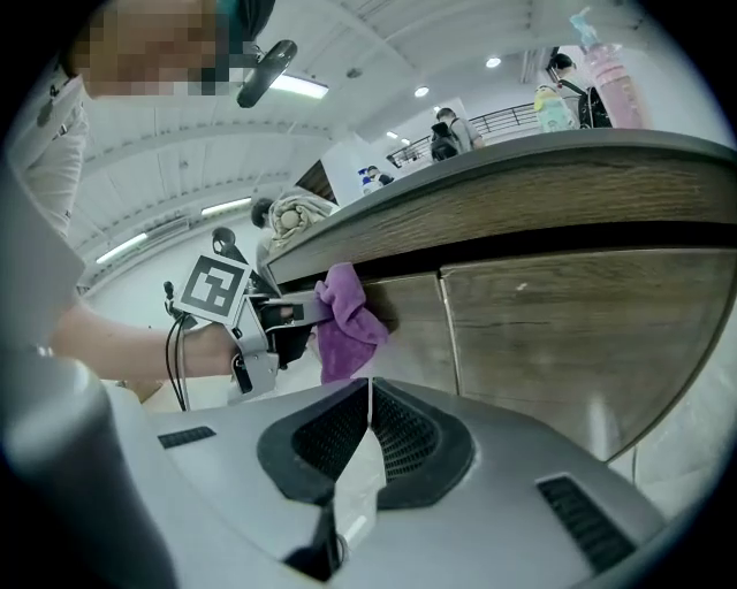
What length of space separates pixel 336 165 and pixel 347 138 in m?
0.60

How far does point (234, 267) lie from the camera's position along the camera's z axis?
0.15 metres

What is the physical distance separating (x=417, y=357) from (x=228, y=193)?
4.47 m

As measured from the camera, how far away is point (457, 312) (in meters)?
0.17

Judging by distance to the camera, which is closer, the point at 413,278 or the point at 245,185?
the point at 413,278

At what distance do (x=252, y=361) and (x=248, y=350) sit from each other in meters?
0.02

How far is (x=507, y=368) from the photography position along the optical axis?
16.4 centimetres

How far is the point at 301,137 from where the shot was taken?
2248mm

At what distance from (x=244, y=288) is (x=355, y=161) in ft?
11.14

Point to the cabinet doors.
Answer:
(540, 321)

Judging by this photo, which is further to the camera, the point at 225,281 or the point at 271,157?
the point at 271,157

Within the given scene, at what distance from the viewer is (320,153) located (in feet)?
9.84

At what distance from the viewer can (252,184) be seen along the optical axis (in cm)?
303.3

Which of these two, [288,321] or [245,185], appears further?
[245,185]

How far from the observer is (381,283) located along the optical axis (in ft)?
0.69

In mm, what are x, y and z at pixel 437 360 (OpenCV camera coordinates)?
(93, 94, 221)

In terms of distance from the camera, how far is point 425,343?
0.22 meters

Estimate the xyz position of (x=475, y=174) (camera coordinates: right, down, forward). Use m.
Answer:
(0.079, -0.088, 0.103)
